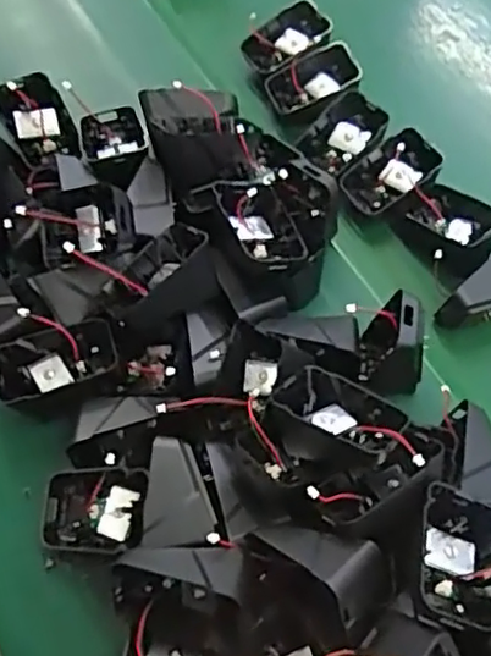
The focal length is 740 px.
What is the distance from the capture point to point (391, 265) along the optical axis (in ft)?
1.736

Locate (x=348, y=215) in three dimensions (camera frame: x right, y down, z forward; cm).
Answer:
(7.9, -8.2, 54.9)

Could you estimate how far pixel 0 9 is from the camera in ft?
2.195

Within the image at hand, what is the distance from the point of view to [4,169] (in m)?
0.532

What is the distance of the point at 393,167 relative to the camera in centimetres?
53.8

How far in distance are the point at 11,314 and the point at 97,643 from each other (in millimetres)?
196

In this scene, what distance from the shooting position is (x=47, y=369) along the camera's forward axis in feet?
1.511

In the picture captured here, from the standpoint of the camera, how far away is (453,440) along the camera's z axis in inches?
15.78

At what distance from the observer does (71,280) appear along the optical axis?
47.6cm

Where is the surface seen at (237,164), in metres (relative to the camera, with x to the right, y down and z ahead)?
(-0.002, -0.112, 0.528)

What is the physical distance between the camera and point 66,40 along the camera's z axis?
0.637 m

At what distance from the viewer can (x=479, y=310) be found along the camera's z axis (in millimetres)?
467

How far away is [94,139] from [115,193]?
0.143 metres

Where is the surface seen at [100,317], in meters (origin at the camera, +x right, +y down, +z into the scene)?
(-0.084, -0.005, 0.464)

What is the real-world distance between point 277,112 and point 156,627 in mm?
396
